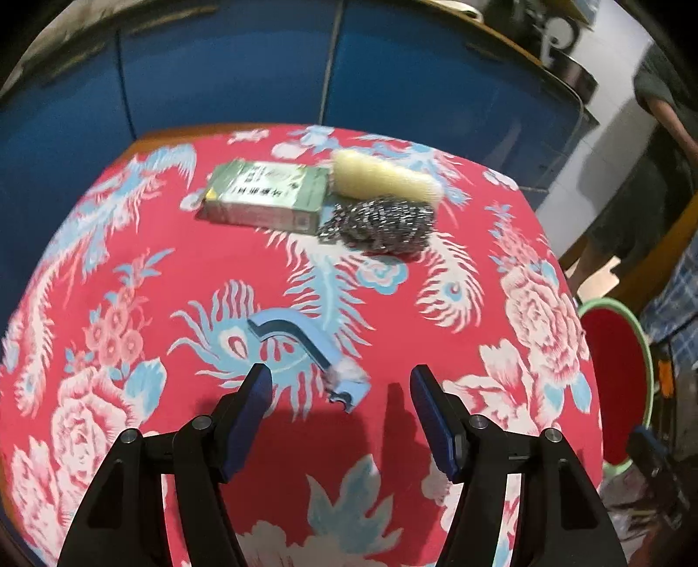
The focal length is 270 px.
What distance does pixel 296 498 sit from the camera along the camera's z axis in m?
0.11

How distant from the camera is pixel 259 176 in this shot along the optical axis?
0.612ft

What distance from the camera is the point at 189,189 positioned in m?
0.21

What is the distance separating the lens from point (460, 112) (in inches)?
20.97

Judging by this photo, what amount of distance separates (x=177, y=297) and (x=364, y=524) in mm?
175

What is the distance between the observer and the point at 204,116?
1.188 feet

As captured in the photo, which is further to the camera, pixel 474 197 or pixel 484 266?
pixel 474 197

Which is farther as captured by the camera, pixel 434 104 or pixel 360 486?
pixel 434 104

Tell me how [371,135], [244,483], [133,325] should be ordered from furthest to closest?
1. [371,135]
2. [133,325]
3. [244,483]

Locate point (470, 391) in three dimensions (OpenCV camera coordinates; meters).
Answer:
(0.080, 0.058, 0.148)

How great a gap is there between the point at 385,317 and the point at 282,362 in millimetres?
69

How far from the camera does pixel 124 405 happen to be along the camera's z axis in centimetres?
11.2

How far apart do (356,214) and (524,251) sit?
18.6 centimetres

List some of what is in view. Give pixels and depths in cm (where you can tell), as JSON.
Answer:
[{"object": "pale yellow sponge", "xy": [384, 179], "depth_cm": 17.4}, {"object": "red floral tablecloth", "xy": [393, 436], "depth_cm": 13.0}, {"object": "red bucket", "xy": [611, 371]}, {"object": "green box", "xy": [266, 194], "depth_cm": 17.5}, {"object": "steel wool scourer", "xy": [380, 223], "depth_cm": 16.9}]

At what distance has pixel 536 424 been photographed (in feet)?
0.46

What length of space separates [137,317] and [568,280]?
5.338ft

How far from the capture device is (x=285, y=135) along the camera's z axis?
0.902 ft

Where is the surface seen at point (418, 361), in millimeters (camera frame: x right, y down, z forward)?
(45, 38, 155)
